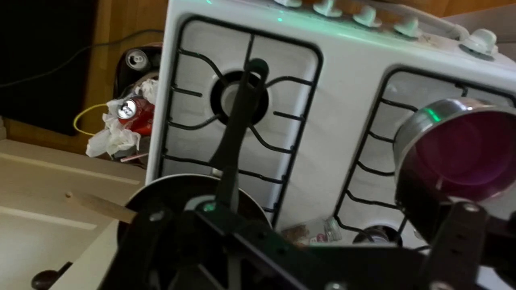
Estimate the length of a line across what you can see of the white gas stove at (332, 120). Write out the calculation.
Physical span: about 35.6 cm
Endpoints: (320, 217), (346, 16)
Span in the image = sqrt((346 - 320)^2 + (217 - 16)^2) = 203 px
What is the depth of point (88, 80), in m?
1.483
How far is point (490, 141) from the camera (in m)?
0.426
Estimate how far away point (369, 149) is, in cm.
52.9
